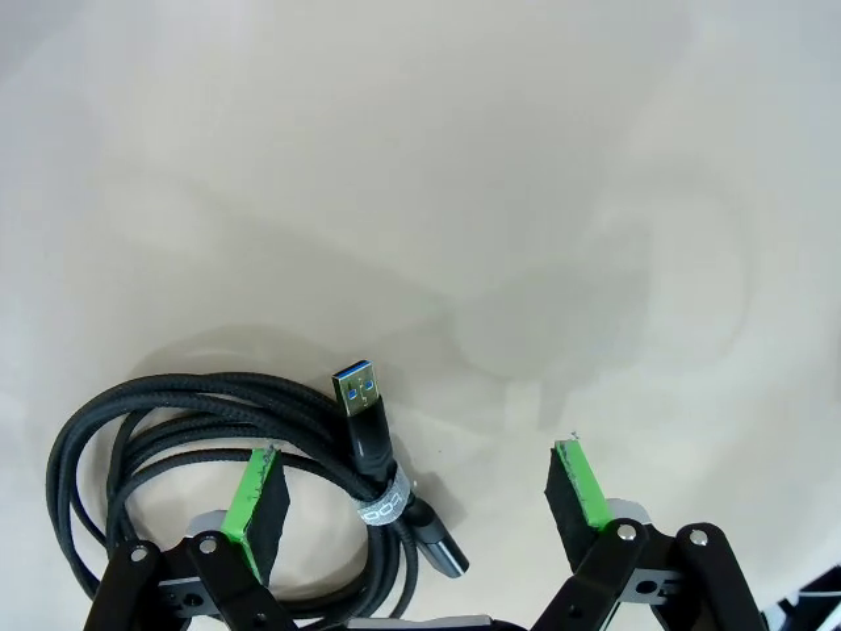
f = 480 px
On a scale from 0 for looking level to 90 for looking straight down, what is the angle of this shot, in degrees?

67

